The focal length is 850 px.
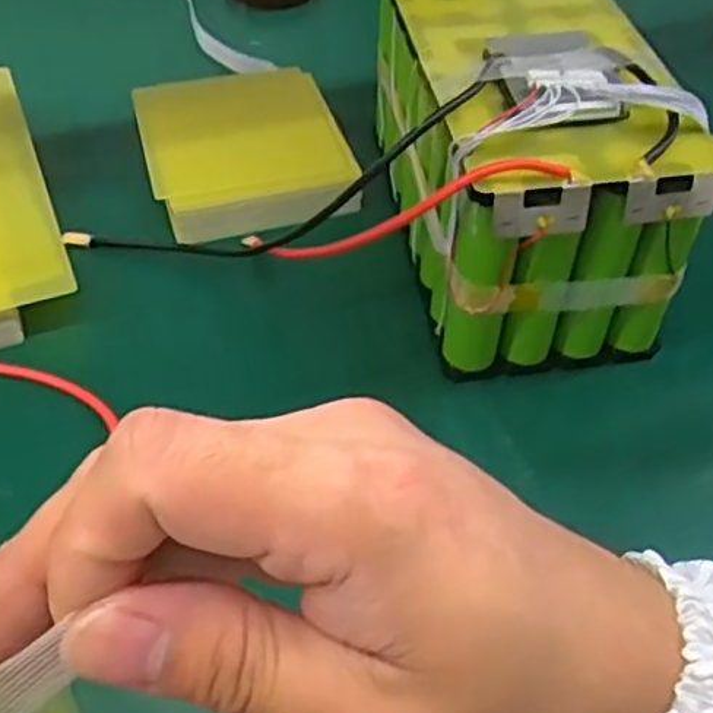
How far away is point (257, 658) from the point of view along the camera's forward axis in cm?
15.5

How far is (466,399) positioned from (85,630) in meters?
0.372

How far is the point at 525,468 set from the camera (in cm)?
47.1

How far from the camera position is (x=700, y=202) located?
0.426 m

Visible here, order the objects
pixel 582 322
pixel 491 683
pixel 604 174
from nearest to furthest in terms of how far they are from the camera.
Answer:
pixel 491 683 < pixel 604 174 < pixel 582 322

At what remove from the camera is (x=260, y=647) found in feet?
0.510

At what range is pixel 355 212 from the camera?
24.15 inches

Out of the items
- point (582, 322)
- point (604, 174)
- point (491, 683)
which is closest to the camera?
point (491, 683)

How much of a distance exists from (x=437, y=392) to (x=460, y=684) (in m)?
0.368

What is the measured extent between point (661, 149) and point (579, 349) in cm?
13.3

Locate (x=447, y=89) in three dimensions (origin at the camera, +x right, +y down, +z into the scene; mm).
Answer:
(50, -144, 457)

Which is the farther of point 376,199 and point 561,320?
point 376,199

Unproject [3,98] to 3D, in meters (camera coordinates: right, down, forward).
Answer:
(-0.264, -0.193, 0.647)

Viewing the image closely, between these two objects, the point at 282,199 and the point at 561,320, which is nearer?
the point at 561,320

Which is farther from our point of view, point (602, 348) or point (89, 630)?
point (602, 348)

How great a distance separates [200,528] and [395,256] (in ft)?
1.468

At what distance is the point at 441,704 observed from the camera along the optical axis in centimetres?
15.0

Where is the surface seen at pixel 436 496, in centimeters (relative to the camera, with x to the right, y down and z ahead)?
(1.5, 2.6, 15.4)

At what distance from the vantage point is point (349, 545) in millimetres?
145

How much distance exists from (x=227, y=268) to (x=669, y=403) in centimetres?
30.7

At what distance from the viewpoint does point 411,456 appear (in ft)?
0.518

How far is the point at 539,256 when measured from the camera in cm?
44.9

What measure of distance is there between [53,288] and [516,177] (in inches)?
11.17
